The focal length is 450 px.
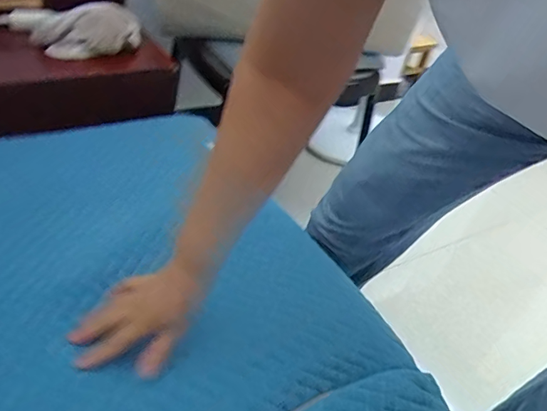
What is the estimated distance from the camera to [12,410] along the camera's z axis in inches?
16.50

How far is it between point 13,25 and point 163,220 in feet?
2.173

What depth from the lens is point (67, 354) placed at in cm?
47.8

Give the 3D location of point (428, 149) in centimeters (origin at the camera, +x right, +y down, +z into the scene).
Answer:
(20.5, -7.4, 60.8)

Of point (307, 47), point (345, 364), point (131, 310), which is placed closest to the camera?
point (307, 47)

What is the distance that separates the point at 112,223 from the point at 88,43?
0.435 metres

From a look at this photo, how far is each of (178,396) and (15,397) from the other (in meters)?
0.155

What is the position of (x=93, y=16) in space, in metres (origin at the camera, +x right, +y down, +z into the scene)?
(-0.371, -0.388, 0.907)

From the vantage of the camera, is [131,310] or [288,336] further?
[288,336]

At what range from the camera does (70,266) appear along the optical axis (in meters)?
0.568

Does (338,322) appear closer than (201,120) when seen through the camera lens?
Yes

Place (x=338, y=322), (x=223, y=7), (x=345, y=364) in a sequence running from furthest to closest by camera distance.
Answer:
(x=223, y=7), (x=338, y=322), (x=345, y=364)

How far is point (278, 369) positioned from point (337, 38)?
14.30 inches

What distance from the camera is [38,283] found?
1.790ft

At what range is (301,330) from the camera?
1.870 ft

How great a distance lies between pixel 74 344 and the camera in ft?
1.601

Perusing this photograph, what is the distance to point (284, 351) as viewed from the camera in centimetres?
54.0

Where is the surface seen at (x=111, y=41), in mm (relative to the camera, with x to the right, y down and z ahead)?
(-323, -326, 883)

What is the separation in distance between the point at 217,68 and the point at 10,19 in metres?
0.538

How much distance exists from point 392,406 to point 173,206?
41.8cm

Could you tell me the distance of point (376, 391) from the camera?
0.498 m

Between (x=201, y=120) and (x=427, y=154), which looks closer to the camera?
(x=427, y=154)

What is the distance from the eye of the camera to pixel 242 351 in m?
0.519
